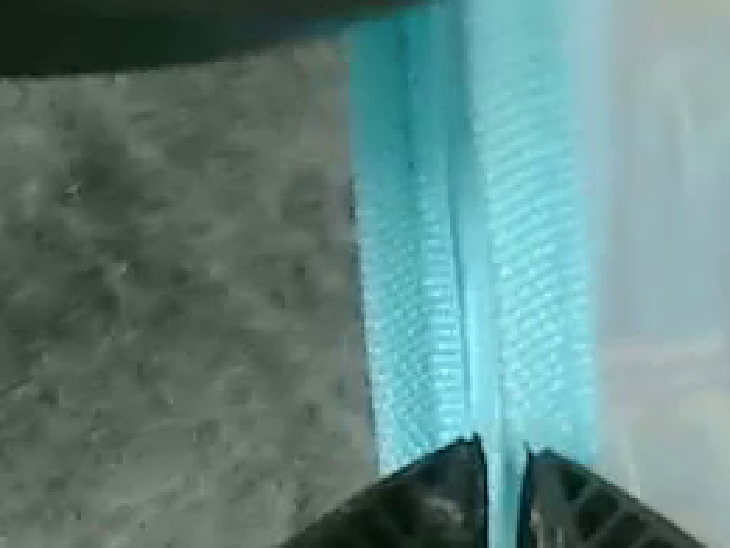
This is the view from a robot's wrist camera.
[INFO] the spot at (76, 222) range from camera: 19.6 cm
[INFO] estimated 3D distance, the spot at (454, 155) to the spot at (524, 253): 1.5 cm
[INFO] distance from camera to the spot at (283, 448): 19.2 cm
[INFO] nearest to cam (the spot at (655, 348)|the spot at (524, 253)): The spot at (524, 253)
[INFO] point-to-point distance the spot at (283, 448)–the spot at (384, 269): 4.4 cm
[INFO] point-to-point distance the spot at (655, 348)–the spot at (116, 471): 8.0 cm
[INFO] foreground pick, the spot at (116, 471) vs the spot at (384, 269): The spot at (384, 269)
